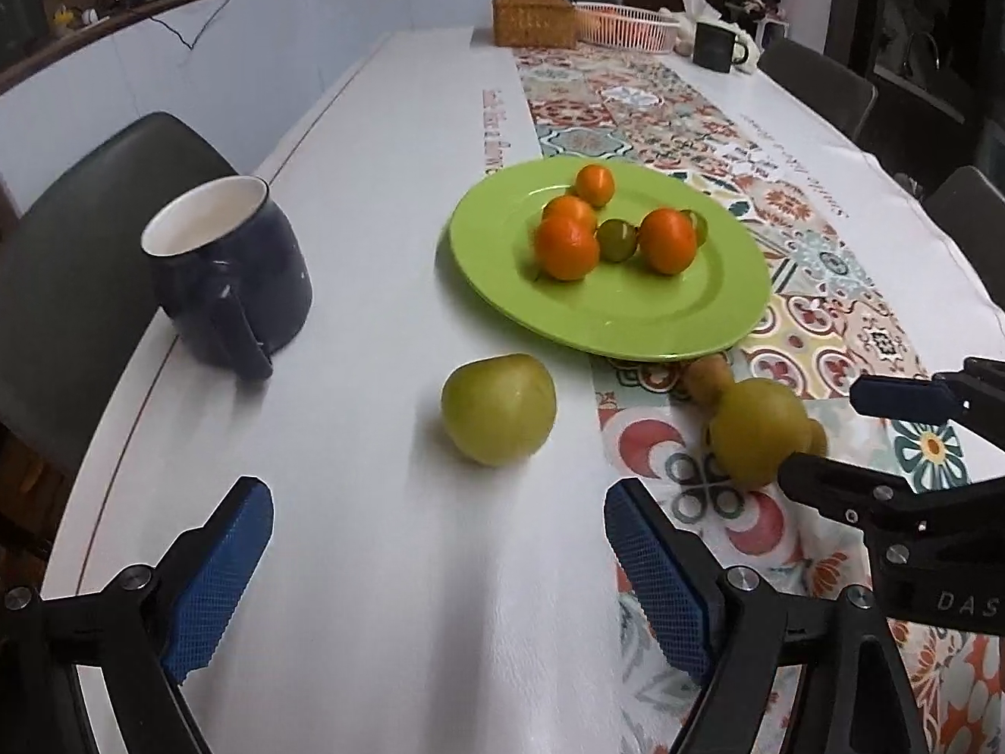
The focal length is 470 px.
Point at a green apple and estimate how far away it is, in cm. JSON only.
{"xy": [497, 409], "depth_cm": 17.8}
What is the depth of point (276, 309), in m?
0.245
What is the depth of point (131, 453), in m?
0.225
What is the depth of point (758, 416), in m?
0.162
